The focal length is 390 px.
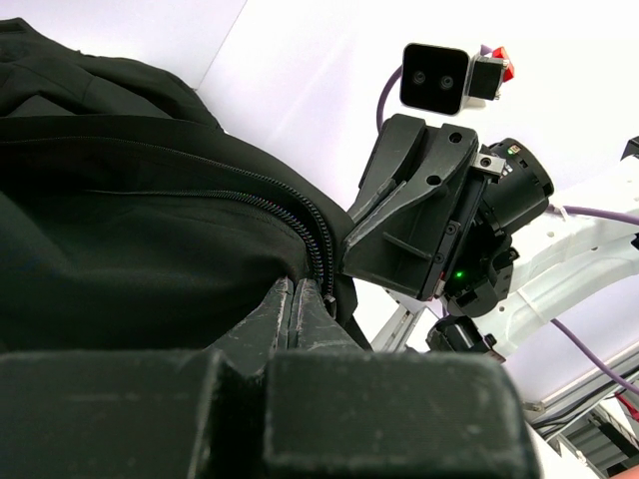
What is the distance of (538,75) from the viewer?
2.143 feet

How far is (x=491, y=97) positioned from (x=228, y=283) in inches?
7.86

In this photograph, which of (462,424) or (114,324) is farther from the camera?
(114,324)

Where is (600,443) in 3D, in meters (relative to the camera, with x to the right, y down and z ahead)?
(0.681, 0.473, 0.918)

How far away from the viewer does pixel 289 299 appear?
0.119 metres

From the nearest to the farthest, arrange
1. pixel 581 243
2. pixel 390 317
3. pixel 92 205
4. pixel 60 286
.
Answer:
1. pixel 60 286
2. pixel 92 205
3. pixel 581 243
4. pixel 390 317

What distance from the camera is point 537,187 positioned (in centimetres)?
28.2

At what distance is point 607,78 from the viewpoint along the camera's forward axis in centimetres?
61.2

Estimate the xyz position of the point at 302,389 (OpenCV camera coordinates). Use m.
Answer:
(-0.001, 0.012, 0.033)

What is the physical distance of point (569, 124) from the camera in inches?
25.49

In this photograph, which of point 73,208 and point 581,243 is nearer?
point 73,208

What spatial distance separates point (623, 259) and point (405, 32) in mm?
555

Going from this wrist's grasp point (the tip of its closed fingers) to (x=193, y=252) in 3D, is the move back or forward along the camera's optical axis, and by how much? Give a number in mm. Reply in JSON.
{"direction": "forward", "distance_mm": 28}

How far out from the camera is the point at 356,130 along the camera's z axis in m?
0.810

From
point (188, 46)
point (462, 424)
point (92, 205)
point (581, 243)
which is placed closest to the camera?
point (462, 424)

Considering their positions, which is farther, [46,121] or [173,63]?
[173,63]

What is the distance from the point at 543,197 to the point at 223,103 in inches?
31.80

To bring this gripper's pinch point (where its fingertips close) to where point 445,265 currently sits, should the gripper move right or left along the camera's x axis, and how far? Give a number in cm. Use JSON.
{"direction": "right", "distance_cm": 8.1}

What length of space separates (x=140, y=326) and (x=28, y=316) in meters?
0.052

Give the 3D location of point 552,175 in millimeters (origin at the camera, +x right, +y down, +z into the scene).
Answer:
(416, -119, 673)

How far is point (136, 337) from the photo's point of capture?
17.5 centimetres

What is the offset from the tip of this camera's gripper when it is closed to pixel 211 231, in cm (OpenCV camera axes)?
(-4.0, -2.2, 2.8)

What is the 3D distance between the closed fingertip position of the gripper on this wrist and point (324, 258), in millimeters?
23

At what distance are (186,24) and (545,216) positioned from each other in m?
0.776

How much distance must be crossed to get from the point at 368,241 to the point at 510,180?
16.4 cm

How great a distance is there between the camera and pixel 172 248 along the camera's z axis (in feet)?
0.595

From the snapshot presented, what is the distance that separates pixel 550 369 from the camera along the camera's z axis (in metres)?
0.741
